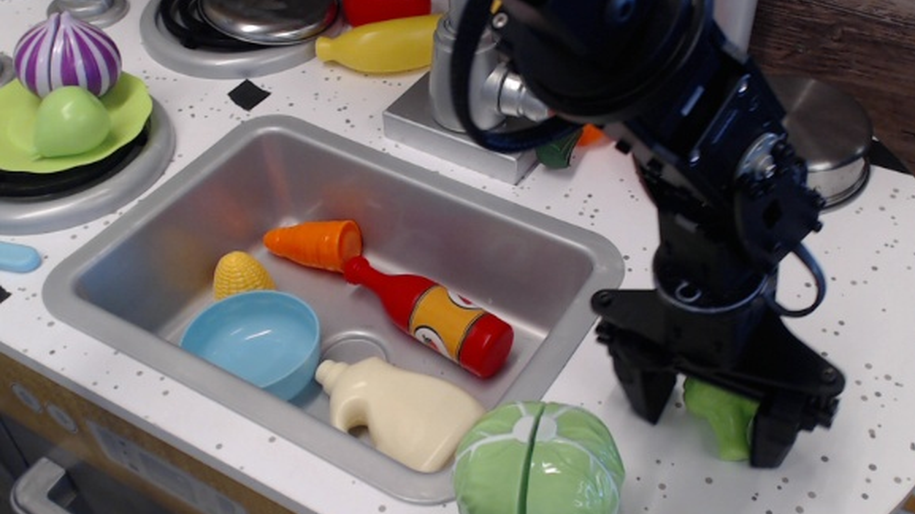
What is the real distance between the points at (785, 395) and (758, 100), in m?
0.148
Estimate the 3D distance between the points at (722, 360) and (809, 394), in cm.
3.8
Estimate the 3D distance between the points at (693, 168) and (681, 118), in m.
0.015
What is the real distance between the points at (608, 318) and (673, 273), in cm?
5.7
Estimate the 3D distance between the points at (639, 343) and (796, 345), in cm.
6.5
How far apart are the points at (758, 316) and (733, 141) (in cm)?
12.5
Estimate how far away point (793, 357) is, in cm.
36.6
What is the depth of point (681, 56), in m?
0.215
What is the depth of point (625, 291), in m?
0.399
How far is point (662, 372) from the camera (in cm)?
43.0
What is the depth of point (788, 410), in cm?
36.9
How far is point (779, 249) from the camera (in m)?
0.321
